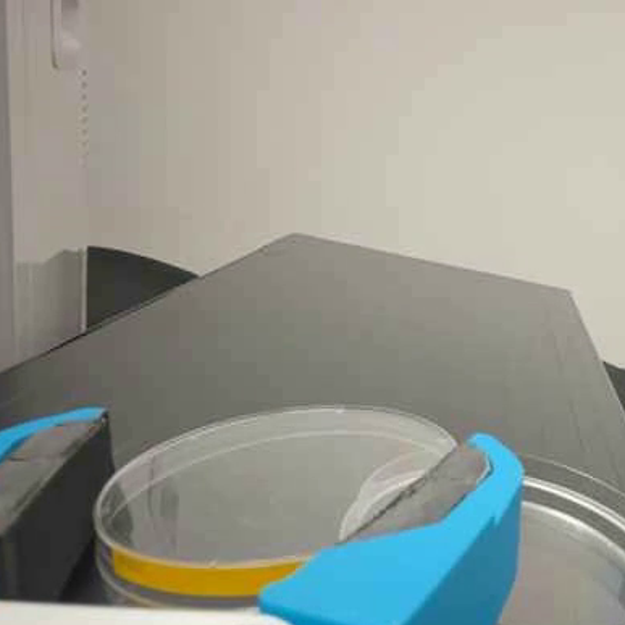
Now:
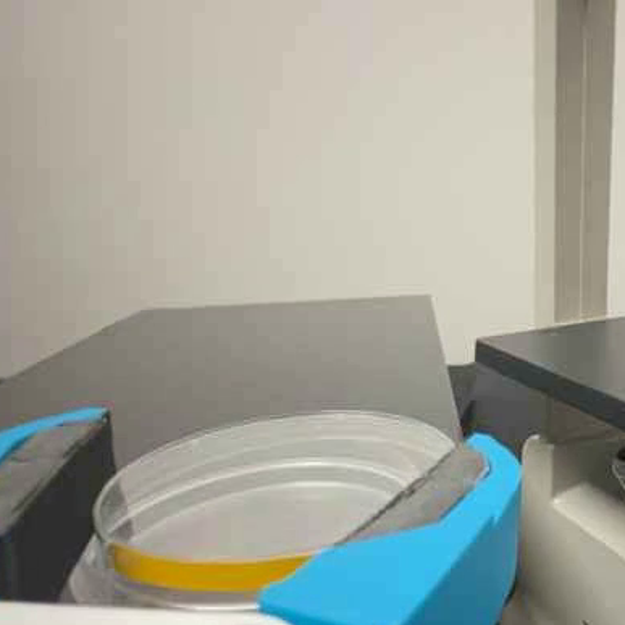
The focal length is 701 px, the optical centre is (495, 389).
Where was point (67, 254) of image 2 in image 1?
[210, 149]
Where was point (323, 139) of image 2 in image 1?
[485, 100]
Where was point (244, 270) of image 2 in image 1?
[373, 208]
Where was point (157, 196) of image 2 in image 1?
[311, 115]
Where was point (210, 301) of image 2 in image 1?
[332, 229]
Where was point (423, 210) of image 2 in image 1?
[562, 195]
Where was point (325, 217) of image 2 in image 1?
[464, 176]
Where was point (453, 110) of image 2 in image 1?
[621, 102]
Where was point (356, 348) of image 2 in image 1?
[517, 339]
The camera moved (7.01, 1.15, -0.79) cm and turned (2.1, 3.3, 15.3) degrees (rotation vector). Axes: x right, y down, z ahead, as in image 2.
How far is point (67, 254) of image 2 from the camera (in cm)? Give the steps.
Match in image 1: (210, 149)
Lens distortion: small
Without the rotation = (210, 149) rotated by (-2.1, -3.3, -15.3) degrees = (114, 261)
Parallax in x = 114 - 67 = 47 px
Pixels from centre = 114 - 495 = -381 px
Depth = (focal length * move right - pixels from centre * move ahead) / parallax = (701 * 7.01 - (-381) * (-0.79)) / 47 = (4914.01 - 300.99) / 47 = 4613.02 / 47 = 98.1 cm
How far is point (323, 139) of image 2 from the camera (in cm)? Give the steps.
Match in image 1: (485, 100)
Lens distortion: small
Without the rotation = (485, 100) rotated by (-2.1, -3.3, -15.3) degrees = (373, 146)
Parallax in x = 373 - 323 = 50 px
Pixels from centre = 373 - 495 = -122 px
Depth = (focal length * move right - pixels from centre * move ahead) / parallax = (701 * 7.01 - (-122) * (-0.79)) / 50 = (4914.01 - 96.38) / 50 = 4817.63 / 50 = 96.4 cm
